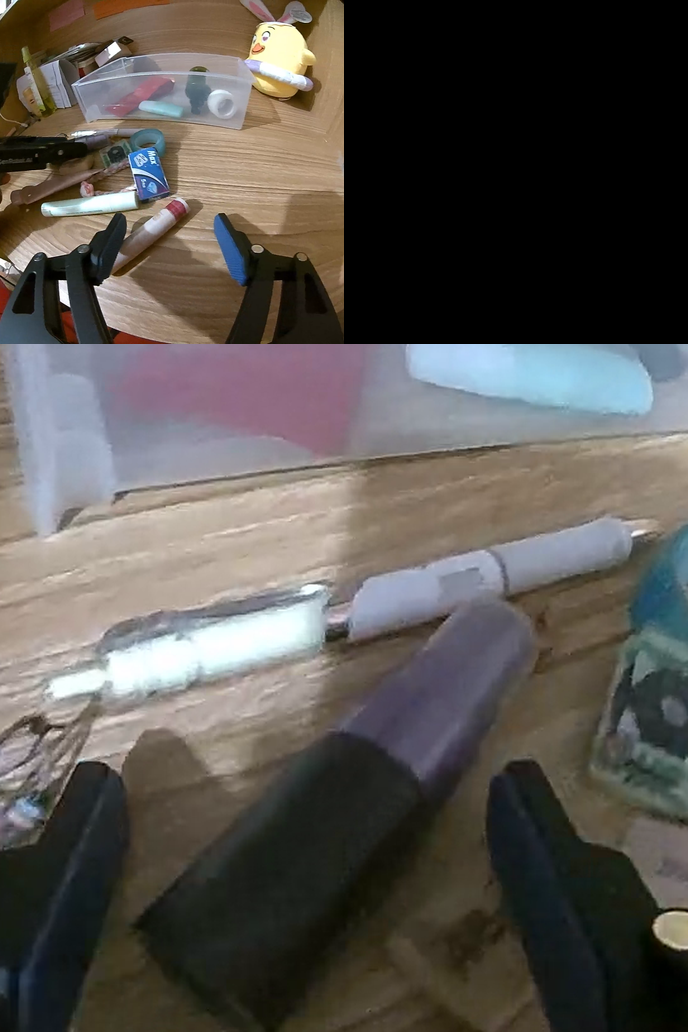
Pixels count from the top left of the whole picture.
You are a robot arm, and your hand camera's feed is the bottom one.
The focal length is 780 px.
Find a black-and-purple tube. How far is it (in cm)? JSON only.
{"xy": [346, 816], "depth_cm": 10.7}
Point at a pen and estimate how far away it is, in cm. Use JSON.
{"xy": [385, 608], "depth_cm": 15.0}
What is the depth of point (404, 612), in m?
0.15
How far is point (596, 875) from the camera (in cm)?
8.5
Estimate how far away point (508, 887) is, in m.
0.10
